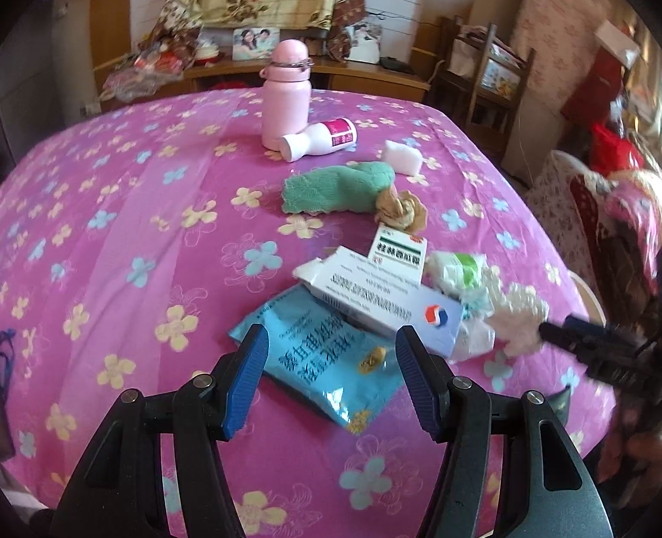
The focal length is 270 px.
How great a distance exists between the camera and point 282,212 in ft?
0.934

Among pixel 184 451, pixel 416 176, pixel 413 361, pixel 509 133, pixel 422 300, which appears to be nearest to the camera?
pixel 184 451

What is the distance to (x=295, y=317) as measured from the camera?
0.616ft

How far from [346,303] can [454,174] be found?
0.358 m

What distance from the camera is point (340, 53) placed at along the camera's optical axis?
1101 millimetres

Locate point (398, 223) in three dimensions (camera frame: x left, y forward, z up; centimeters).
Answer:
(-6.4, 24.7, 4.4)

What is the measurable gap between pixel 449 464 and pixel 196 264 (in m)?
0.248

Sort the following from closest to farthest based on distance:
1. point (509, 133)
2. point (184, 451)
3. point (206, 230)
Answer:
1. point (184, 451)
2. point (206, 230)
3. point (509, 133)

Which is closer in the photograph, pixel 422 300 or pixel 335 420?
pixel 335 420

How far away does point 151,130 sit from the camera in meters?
0.397

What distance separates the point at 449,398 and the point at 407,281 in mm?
127

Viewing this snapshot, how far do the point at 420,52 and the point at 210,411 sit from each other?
191.2cm

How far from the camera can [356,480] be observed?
142mm

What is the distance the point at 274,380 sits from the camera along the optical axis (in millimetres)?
180

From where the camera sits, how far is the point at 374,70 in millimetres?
1126

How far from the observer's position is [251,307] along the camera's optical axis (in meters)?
0.214

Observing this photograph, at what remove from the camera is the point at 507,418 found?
0.059m

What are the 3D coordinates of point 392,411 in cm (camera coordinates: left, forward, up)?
(-4.6, 17.6, -10.8)

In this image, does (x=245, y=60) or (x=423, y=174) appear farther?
(x=245, y=60)

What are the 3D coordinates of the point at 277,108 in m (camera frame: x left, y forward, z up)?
(0.073, 0.309, 0.218)

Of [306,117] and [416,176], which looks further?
[416,176]

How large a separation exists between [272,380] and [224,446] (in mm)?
63

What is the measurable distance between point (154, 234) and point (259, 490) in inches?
10.47
